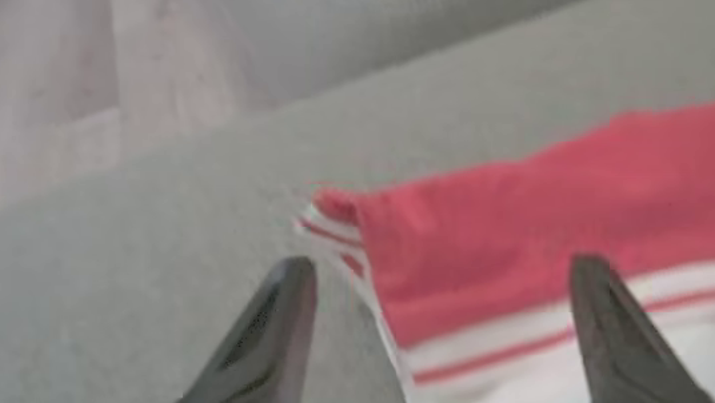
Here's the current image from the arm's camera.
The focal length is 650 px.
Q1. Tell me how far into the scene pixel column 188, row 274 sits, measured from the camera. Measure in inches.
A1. 10 inches

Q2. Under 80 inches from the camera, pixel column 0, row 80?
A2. yes

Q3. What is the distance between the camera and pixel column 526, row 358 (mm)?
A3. 180 millimetres

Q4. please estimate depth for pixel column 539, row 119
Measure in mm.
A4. 282 millimetres

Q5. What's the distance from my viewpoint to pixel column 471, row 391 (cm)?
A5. 18 centimetres

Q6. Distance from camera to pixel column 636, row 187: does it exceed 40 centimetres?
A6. no

